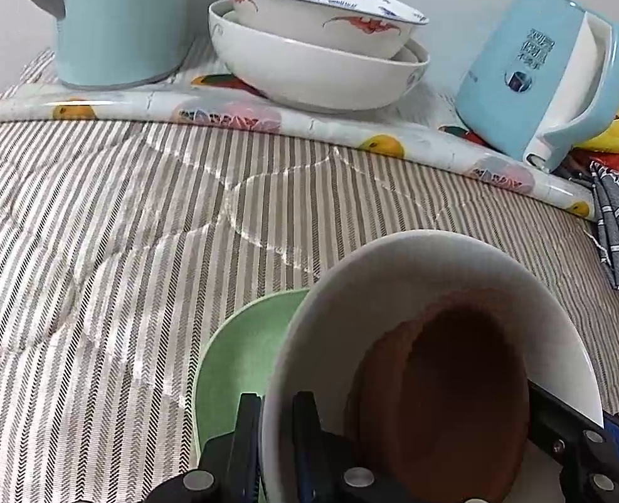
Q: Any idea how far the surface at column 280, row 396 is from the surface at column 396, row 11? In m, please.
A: 0.38 meters
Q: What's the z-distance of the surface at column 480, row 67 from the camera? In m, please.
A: 0.36 meters
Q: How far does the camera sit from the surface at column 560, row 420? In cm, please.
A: 10 centimeters
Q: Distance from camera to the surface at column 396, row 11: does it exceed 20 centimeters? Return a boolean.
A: true
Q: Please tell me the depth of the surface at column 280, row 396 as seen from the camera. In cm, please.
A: 8 centimeters
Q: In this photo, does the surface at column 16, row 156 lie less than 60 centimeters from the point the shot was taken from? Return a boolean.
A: true
